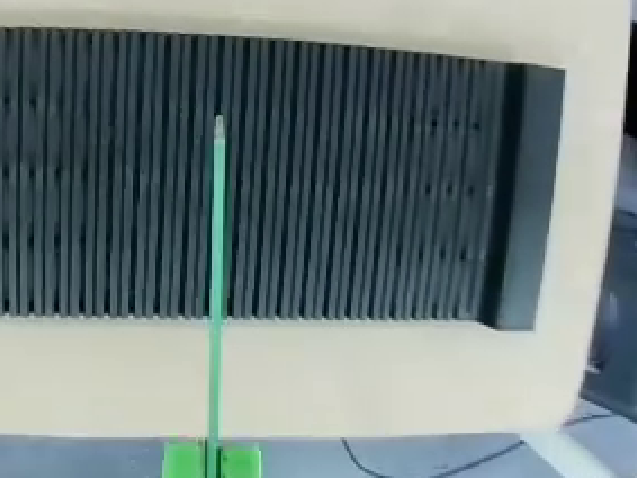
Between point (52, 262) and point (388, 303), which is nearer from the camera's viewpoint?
point (52, 262)

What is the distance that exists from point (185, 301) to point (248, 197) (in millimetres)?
77

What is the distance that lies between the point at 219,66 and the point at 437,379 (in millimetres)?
277

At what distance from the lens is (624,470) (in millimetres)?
1782

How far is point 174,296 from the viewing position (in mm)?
498

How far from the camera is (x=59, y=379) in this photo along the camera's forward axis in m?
0.507

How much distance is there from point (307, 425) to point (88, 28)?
309mm

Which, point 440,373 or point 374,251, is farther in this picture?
point 440,373

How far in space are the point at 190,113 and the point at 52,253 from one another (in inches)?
4.70

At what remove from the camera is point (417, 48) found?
1.736ft

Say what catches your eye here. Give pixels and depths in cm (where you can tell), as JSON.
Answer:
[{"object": "ribbed black rack", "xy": [41, 174], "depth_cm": 45.9}, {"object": "thin green BCB", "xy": [217, 278]}]

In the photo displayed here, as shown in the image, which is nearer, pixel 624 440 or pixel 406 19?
pixel 406 19

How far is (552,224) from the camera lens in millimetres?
585

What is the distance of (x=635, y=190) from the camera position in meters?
1.654

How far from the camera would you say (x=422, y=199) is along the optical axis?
530 millimetres

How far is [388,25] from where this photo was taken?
52.1 centimetres

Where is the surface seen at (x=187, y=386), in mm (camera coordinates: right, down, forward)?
(-87, 100, 533)

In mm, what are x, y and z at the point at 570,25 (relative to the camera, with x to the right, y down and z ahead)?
(187, -154, 557)
